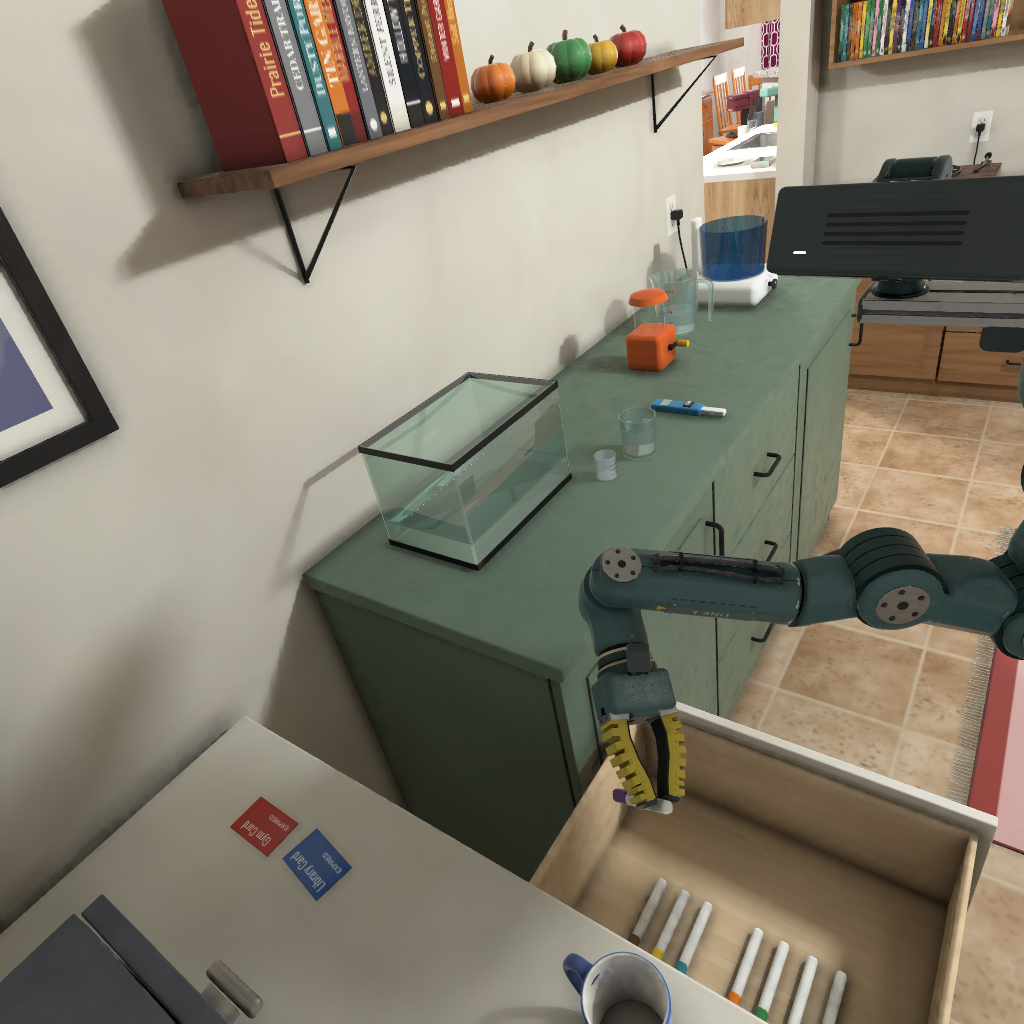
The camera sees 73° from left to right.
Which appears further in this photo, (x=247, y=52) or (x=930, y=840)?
(x=930, y=840)

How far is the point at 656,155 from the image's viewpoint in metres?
1.972

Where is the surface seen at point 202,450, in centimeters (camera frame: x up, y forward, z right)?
(9.0, 101.9, -45.5)

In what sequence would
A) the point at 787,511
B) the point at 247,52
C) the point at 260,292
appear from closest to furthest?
the point at 247,52 < the point at 260,292 < the point at 787,511

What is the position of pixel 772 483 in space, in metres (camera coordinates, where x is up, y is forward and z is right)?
(0.069, 1.679, 0.631)

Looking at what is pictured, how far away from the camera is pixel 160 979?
529mm

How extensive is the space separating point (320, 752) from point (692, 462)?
2.945 ft

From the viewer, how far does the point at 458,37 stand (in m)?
1.041

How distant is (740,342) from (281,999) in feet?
5.189

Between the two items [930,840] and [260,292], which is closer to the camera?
[930,840]

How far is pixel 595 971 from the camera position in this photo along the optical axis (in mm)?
648

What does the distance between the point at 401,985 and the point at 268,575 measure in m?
0.642

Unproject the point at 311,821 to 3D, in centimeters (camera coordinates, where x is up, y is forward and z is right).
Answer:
(-42.1, 94.3, -27.2)

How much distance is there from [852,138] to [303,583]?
3.198m

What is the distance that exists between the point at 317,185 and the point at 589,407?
0.728 m

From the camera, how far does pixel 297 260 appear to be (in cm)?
108.4

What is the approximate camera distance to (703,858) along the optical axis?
1.045 m

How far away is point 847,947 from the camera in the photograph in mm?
914

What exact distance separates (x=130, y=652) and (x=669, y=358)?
1.278 meters

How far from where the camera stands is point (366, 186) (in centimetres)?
116.9

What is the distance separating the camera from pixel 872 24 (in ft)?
8.836

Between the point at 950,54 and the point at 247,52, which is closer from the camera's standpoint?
the point at 247,52

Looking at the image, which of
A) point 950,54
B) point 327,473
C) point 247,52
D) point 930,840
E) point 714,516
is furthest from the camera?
point 950,54
